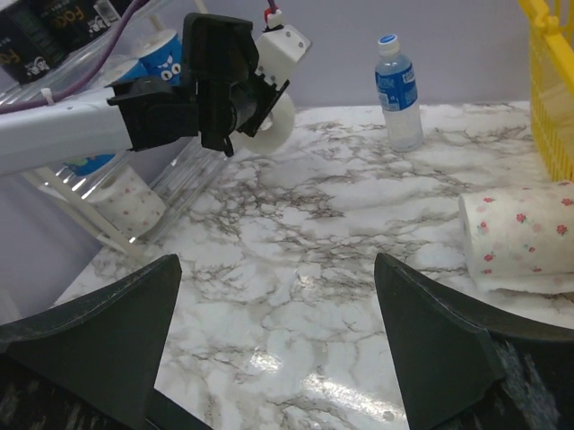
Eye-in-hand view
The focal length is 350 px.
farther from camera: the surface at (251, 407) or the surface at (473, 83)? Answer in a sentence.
Of the pair the surface at (251, 407) and the surface at (473, 83), the one farther out is the surface at (473, 83).
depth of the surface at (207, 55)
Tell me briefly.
Measured from the camera, the surface at (207, 55) is 359mm away.
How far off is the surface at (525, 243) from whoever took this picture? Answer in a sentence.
In camera coordinates, the surface at (525, 243) has a depth of 382mm.
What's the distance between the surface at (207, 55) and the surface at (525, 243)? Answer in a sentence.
The distance of the surface at (207, 55) from the surface at (525, 243) is about 394mm.
